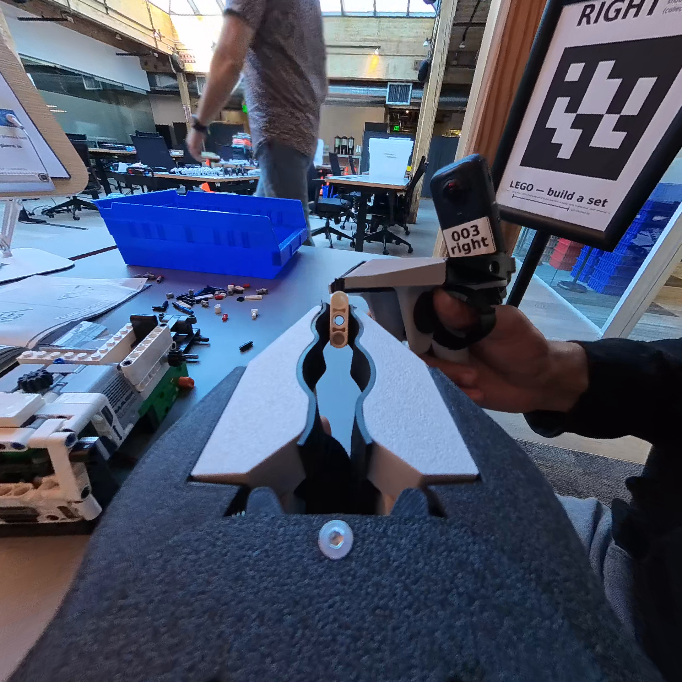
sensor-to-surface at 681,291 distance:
293 centimetres
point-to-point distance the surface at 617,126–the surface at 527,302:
236 centimetres
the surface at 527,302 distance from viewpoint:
244 centimetres
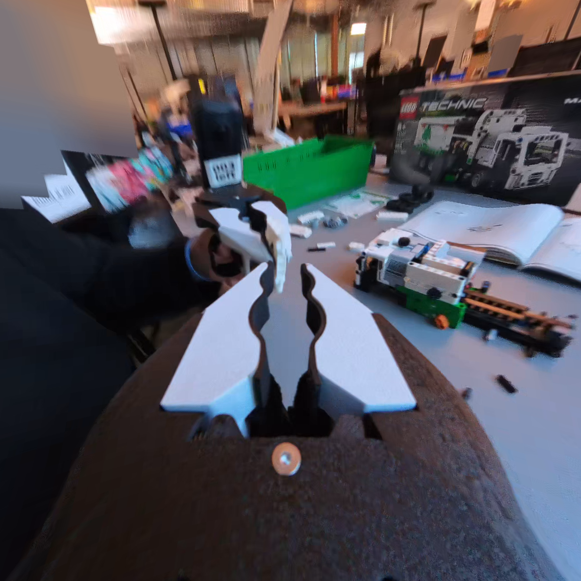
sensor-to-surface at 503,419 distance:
19 centimetres
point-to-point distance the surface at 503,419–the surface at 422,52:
714 centimetres
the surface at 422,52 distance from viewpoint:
484 centimetres
